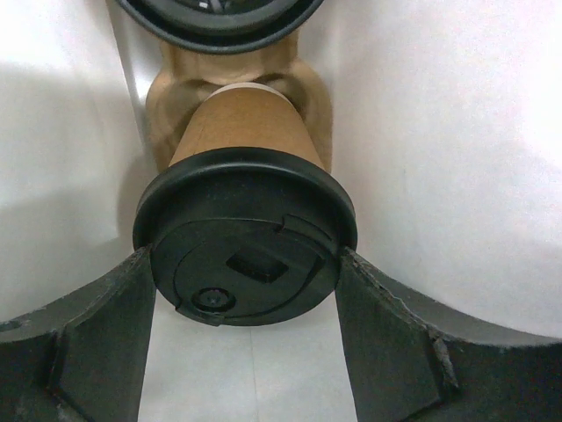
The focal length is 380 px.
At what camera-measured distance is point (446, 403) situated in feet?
0.215

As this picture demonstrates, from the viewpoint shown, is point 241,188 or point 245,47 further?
point 245,47

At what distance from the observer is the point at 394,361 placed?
3.40 inches

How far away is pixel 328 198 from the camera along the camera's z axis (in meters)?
0.138

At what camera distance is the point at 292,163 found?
0.436 feet

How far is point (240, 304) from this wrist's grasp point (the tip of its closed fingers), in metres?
0.022

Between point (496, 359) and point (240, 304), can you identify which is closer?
point (496, 359)

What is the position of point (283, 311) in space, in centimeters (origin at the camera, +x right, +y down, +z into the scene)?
(0.1, 4.1, 15.7)

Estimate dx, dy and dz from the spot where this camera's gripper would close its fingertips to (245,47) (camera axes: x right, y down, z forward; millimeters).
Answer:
(-3, -92, 25)

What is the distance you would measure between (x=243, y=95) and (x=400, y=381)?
0.511 feet

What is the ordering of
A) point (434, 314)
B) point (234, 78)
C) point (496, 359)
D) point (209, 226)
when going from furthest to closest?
point (234, 78) → point (209, 226) → point (434, 314) → point (496, 359)

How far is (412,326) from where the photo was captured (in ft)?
0.254

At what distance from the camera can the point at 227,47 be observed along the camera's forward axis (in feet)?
0.570

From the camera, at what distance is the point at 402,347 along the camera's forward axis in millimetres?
82

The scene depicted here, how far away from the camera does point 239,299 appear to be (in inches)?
5.99

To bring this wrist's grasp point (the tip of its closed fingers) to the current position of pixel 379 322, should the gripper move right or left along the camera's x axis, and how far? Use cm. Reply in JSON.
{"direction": "right", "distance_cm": 3.8}

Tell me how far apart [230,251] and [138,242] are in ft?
0.122

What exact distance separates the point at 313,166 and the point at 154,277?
6.9cm

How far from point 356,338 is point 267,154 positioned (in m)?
0.066

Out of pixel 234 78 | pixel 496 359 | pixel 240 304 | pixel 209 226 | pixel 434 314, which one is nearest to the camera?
pixel 496 359

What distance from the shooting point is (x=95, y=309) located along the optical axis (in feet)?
0.268

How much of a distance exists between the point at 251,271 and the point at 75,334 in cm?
8.1

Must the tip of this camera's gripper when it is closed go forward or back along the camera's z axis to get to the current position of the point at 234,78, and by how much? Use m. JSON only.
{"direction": "forward", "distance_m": 0.070}

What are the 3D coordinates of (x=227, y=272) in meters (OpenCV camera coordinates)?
(-0.020, 0.023, 0.142)

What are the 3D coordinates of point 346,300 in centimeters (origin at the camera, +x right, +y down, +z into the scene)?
(2.1, 2.9, 12.7)

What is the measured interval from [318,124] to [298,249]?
0.128 m
